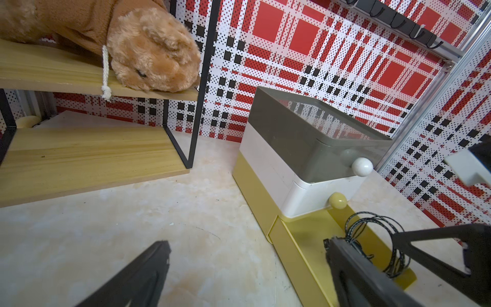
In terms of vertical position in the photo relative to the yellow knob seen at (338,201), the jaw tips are further down.
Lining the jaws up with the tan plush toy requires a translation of 12.1cm to the left and 9.9cm up.
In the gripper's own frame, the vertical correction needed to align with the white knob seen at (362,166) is 4.9cm down.
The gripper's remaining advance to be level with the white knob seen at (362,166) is 16.1cm.
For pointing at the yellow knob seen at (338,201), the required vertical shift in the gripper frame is down.
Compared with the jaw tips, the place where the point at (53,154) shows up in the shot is higher.
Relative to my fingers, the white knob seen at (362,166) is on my right.
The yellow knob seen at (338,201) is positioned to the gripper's right.
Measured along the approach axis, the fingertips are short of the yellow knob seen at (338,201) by 16.5cm.
